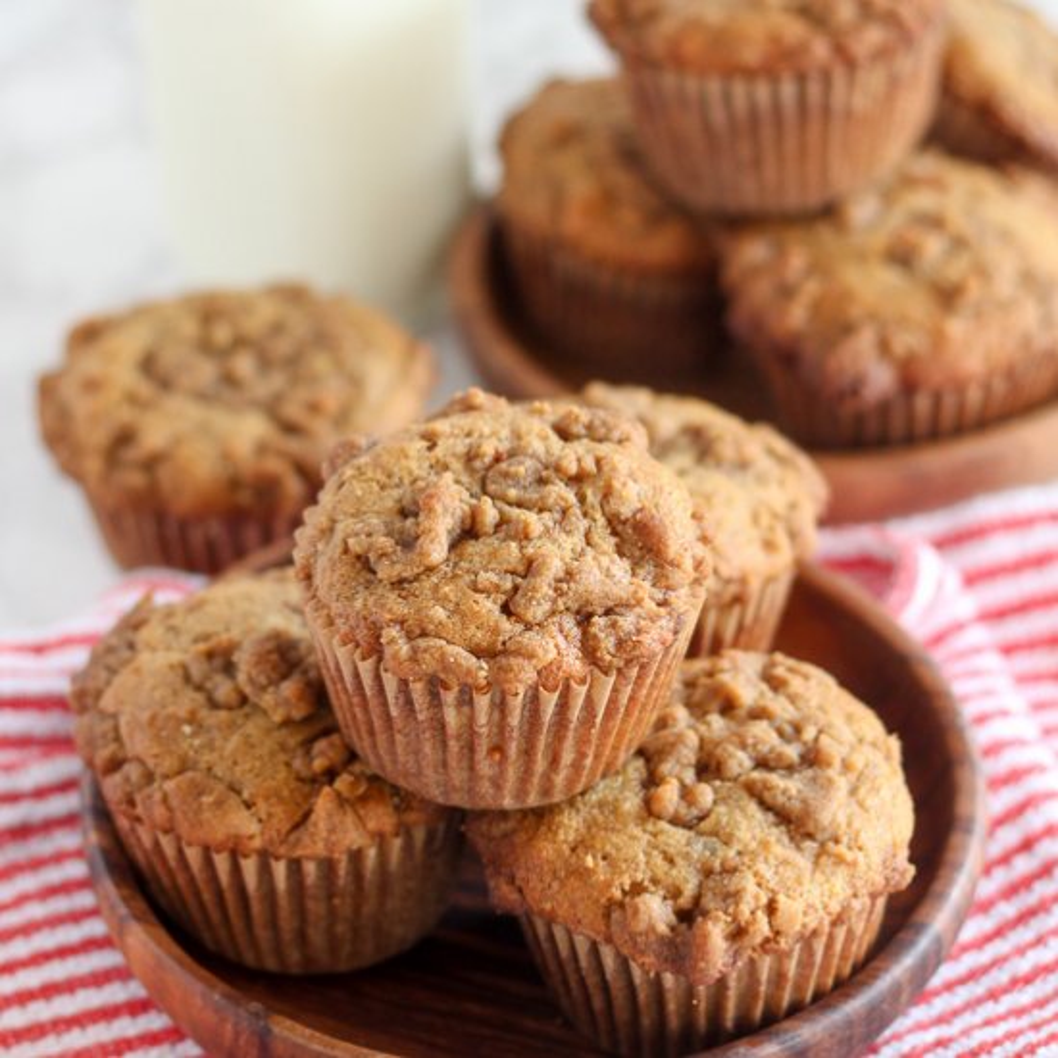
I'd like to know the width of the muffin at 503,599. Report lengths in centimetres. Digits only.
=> 7.3
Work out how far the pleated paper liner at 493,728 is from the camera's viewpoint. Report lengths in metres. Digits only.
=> 0.456
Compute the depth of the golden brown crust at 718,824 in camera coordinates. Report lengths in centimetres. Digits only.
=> 46.7
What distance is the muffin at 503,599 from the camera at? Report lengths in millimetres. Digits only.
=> 450
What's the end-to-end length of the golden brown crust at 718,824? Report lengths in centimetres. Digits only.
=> 7.6
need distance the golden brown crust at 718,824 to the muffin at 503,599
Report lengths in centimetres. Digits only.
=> 5.8
